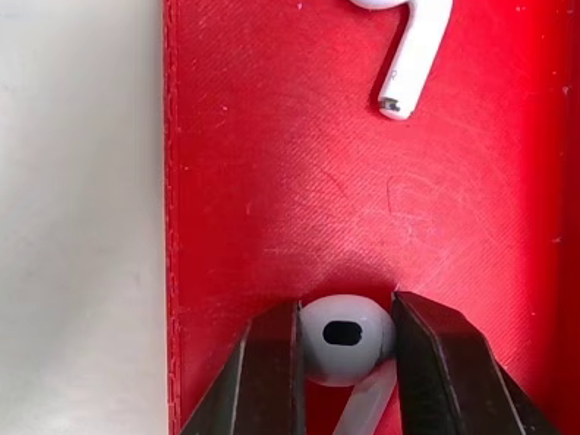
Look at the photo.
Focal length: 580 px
Q1. How far away does the spot at pixel 114,358 sit from the point where this was shot in mm? Just the number.
A1. 110

Q2. what depth is the spot at pixel 251,131 at
In mm, please. Just the number.
A2. 105

Q3. How far is the spot at pixel 564,69 from me, looking through this camera in mm? Just the number.
A3. 110

Q4. How much is the distance from the spot at pixel 564,69 to the spot at pixel 289,69 in mm? Just the number.
A4. 53

Q5. What's the as-the-crow-flies distance from the spot at pixel 576,142 to the spot at pixel 114,358 in mm? Just the number.
A5. 97

Q6. Guess how far the spot at pixel 63,173 is from the lens. In mm, please. Just the number.
A6. 109

Q7. Along the viewing direction, how far away is the spot at pixel 576,142 in mm? Just the number.
A7. 108

Q8. Give me the depth of the spot at pixel 289,69. In mm, please. Just the number.
A8. 105

